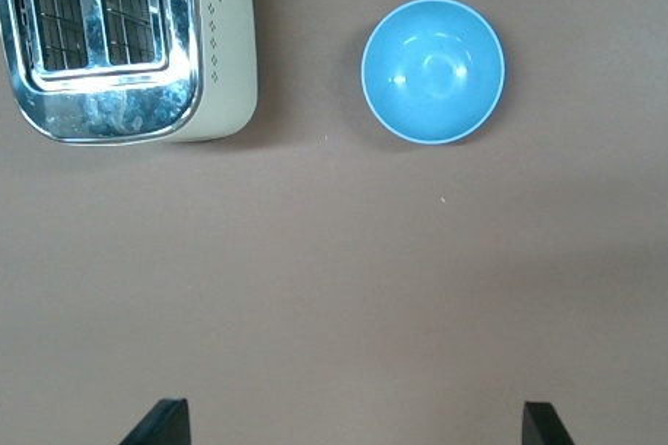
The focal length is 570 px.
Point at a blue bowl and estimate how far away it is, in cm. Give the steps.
Location: (433, 69)
Opposite edges: (362, 71), (503, 71)
Span in pixels = 503 − 362 = 141 px
Real span ≈ 13.6 cm
Distance = focal length × real span / span in pixels = 570 × 13.6 / 141 = 55.0 cm
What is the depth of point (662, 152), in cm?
58.2
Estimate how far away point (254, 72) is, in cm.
56.0
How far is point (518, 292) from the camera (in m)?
0.612
